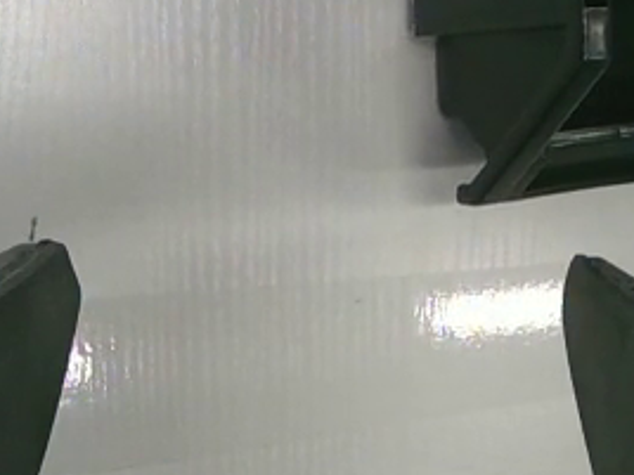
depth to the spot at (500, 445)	32 cm
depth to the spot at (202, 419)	27 cm
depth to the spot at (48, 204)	24 cm
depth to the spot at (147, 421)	26 cm
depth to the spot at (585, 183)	27 cm
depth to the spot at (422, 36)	27 cm
